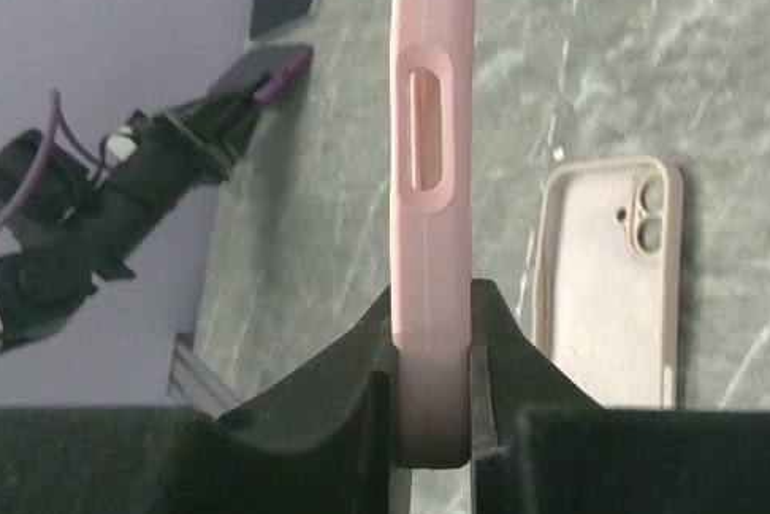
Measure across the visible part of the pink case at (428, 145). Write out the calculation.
Actual size ≈ 1.2 cm
Edges: (392, 145), (470, 147)
Apparent size = √((470 - 392)² + (147 - 145)²) = 78 px
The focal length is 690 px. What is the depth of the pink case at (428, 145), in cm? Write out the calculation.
Depth = focal length · actual size / apparent size = 690 · 1.2 / 78 = 10.6 cm
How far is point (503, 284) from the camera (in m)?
0.38
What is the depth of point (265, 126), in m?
0.68
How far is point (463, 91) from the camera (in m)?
0.11
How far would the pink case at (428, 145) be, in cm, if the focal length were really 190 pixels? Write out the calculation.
Depth = focal length · actual size / apparent size = 190 · 1.2 / 78 = 2.9 cm
